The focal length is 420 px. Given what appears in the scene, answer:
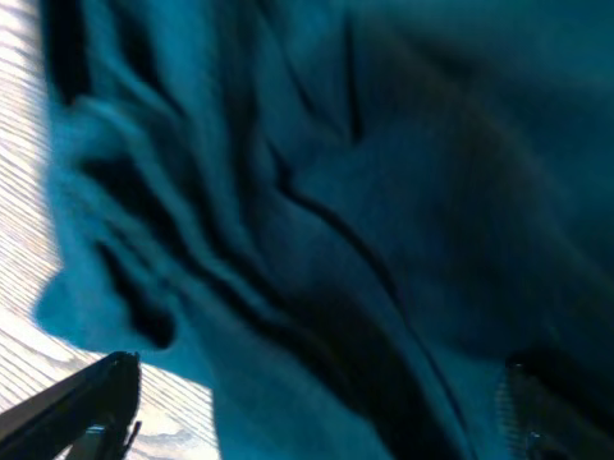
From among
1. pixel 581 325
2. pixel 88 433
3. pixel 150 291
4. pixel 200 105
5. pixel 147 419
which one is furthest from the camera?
pixel 147 419

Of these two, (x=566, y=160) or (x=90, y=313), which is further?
(x=90, y=313)

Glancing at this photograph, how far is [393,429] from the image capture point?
136 millimetres

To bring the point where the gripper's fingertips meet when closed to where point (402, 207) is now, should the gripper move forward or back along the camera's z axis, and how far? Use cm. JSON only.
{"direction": "forward", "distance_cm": 2.5}

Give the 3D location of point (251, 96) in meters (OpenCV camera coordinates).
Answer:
(-0.018, -0.043, 0.134)

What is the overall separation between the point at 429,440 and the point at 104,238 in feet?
0.47

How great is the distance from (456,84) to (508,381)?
0.07 metres

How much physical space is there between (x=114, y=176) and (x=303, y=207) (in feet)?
0.28

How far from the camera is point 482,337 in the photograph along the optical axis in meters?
0.12

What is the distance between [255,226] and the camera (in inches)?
5.68

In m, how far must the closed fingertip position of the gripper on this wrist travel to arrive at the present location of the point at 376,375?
0.05

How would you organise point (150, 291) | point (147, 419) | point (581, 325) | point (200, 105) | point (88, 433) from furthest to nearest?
point (147, 419), point (150, 291), point (200, 105), point (581, 325), point (88, 433)

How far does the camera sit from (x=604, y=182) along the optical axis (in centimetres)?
9.3

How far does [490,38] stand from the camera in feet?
0.33

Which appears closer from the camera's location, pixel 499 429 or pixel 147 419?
pixel 499 429

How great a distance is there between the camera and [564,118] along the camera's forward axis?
3.73 inches

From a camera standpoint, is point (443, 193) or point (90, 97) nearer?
point (443, 193)

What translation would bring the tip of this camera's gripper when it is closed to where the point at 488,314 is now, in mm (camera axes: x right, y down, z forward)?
(48, -10, 19)

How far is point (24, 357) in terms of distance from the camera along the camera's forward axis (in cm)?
23.0

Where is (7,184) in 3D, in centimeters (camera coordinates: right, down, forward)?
(-14.3, -2.2, 20.3)

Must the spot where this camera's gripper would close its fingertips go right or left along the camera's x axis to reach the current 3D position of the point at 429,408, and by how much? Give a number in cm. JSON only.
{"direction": "right", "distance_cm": 3.6}

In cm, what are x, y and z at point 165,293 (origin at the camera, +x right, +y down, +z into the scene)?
(-5.4, 2.4, 16.2)

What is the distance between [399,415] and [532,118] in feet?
0.32

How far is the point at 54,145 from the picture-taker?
18.0cm

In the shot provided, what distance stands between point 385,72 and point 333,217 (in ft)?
0.15

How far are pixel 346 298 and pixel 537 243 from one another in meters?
0.06

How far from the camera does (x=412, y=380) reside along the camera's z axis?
0.13 metres
